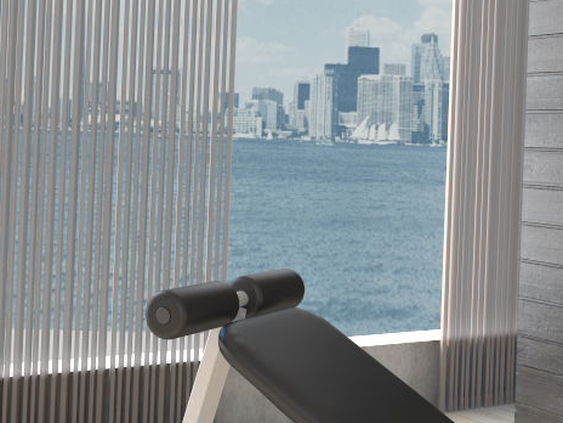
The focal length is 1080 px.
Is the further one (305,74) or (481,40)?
(305,74)

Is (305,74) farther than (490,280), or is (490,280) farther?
(305,74)

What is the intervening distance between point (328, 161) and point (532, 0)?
29238mm

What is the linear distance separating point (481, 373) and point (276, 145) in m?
28.7

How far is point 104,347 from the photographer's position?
343 cm

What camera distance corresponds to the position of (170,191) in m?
3.47

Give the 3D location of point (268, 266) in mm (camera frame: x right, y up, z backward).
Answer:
(-376, -1664, -33018)

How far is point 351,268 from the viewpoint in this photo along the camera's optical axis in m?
33.0

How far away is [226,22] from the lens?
3.53 metres

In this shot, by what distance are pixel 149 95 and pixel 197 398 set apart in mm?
1590

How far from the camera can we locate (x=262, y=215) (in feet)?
108

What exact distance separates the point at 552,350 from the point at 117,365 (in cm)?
142

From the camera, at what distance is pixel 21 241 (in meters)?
3.24

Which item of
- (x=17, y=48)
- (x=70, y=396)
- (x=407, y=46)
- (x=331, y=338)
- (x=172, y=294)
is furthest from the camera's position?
(x=407, y=46)

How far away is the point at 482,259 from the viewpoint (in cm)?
417

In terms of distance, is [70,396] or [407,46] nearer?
[70,396]

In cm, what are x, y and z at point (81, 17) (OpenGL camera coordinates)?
(-61, 59, -329)

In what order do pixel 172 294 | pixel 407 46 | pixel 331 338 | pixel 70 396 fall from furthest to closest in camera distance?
pixel 407 46 → pixel 70 396 → pixel 331 338 → pixel 172 294

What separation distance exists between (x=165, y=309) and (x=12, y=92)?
1.62 meters

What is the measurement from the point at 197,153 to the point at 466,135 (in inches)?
44.8

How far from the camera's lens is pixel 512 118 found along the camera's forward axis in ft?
13.8

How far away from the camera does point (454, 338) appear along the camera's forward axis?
411 cm

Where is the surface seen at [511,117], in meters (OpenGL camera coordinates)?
(0.91, 0.37, -4.19)
